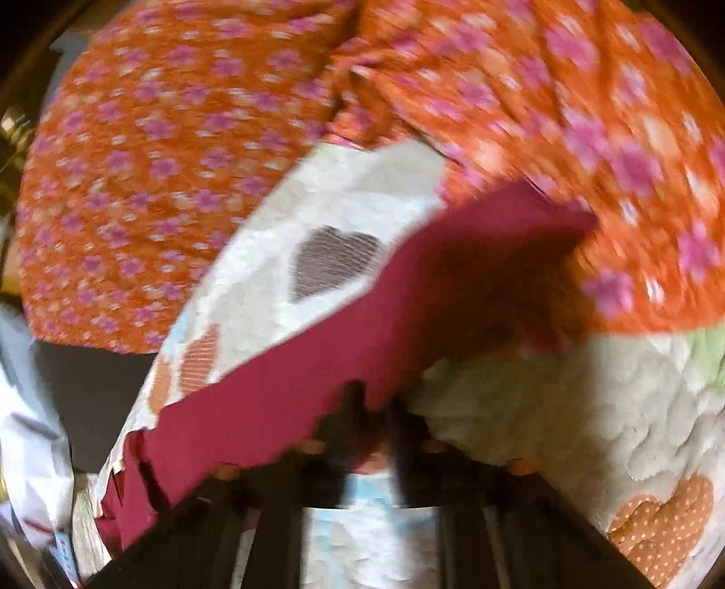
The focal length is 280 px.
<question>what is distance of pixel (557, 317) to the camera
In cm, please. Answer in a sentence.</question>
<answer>The camera is separated from pixel (557, 317) by 11.0 cm.</answer>
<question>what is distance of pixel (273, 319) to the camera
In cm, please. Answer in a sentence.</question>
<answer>The camera is separated from pixel (273, 319) by 20.9 cm.</answer>
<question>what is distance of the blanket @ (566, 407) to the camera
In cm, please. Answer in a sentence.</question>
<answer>The camera is separated from the blanket @ (566, 407) by 9.5 cm.</answer>
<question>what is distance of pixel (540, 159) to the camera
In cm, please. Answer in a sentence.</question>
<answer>The camera is separated from pixel (540, 159) by 12.7 cm.</answer>
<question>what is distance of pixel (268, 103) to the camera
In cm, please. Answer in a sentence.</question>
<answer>The camera is separated from pixel (268, 103) by 24.4 cm.</answer>
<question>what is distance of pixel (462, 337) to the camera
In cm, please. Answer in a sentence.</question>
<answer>The camera is separated from pixel (462, 337) by 12.8 cm.</answer>
